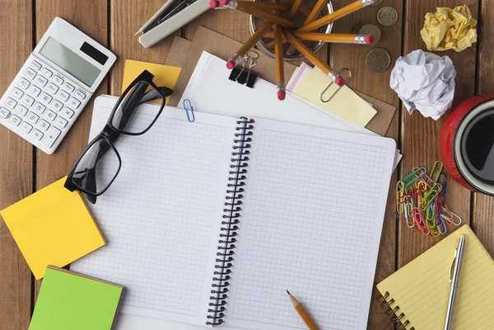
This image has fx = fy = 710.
* **the spot at (216, 120) vs the pencil seen at (335, 38) nearer:** The pencil seen at (335, 38)
* **lens-to-graph paper page seen at (163, 214) distance:** 739 mm
* **the black eyeglasses seen at (118, 124) ↔ the crumpled yellow paper ball seen at (449, 29) distance:** 344 mm
* **the crumpled white paper ball seen at (425, 82) depth:** 686 mm
* **camera depth of the crumpled yellow paper ball seen at (449, 29):** 699 mm
